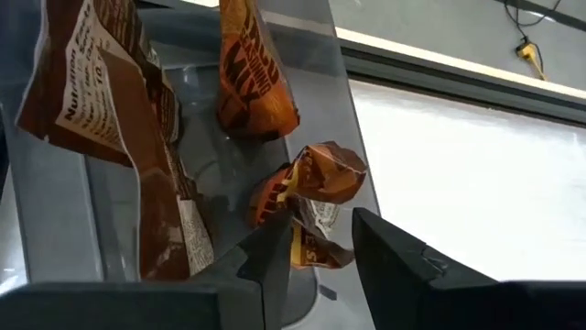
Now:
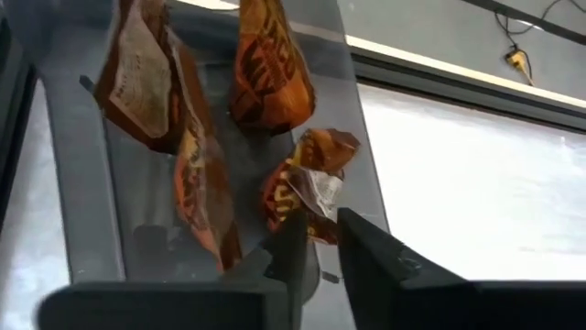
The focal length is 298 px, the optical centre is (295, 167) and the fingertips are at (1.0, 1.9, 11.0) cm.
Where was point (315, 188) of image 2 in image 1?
[313, 207]
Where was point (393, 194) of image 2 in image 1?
[395, 204]
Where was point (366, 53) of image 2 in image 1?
[364, 48]
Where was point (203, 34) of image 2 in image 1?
[200, 35]
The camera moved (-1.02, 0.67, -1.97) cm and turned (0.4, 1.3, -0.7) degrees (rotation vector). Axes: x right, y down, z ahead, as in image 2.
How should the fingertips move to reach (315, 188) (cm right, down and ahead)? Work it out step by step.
Same point in image 1: (313, 207)
Lens distortion: small
With the camera's turn undone = (313, 207) rotated by (-0.4, -1.3, 0.7) degrees = (306, 209)
Shift in y = 209 − 188 = 21 px
Pixels from centre = 209 − 167 = 42 px
Depth = (focal length × move down − pixels from centre × move ahead) / shift = (298 × 0.67 − 42 × (-1.97)) / 21 = (199.66 − (-82.74)) / 21 = 282.4 / 21 = 13.4 cm
Right of the camera = (x − centre x) × depth / focal length = (315 − 295) × 13.4 / 298 = 0.9 cm
Down from the camera = (y − centre y) × depth / focal length = (188 − 167) × 13.4 / 298 = 0.9 cm
Offset = (right, down, depth) − fingertips = (0.9, 0.9, 13.4) − (1.0, 1.9, 11.0) = (-0.1, -1.0, 2.4) cm
Would closing now pinch that exact spot? no
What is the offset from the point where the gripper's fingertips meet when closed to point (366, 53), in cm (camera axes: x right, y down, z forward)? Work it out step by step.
Same point in image 1: (364, 48)
Lens distortion: small
With the camera's turn undone = (364, 48) rotated by (-0.4, -1.3, 0.7) degrees = (358, 52)
Shift in x = 358 − 366 = -8 px, too small to triangulate
Depth ≈ 24.2 cm
Right of the camera = (x − centre x) × depth / focal length = (366 − 295) × 24.2 / 298 = 5.8 cm
Down from the camera = (y − centre y) × depth / focal length = (53 − 167) × 24.2 / 298 = -9.3 cm
Offset = (right, down, depth) − fingertips = (5.8, -9.3, 24.2) − (1.0, 1.9, 11.0) = (4.8, -11.2, 13.2) cm
Would closing now pinch that exact spot? no
